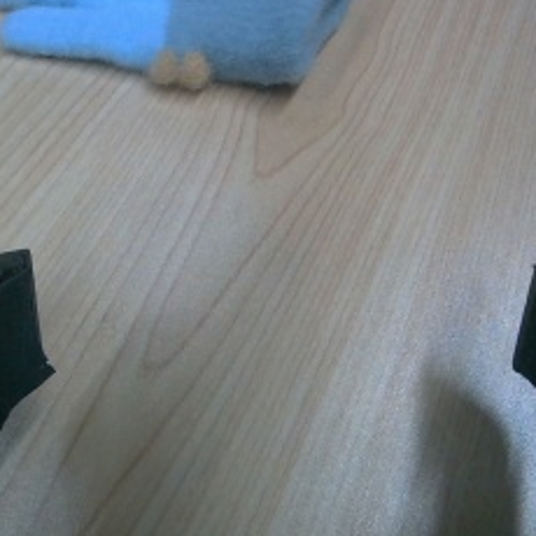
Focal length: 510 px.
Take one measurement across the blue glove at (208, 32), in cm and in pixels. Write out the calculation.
Physical size ≈ 10.7 cm
Opposite edges: (1, 32), (332, 32)
Size in pixels = 332 - 1 = 331 px
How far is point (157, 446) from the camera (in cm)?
10.0
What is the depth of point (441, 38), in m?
0.164
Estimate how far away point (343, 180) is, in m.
0.134
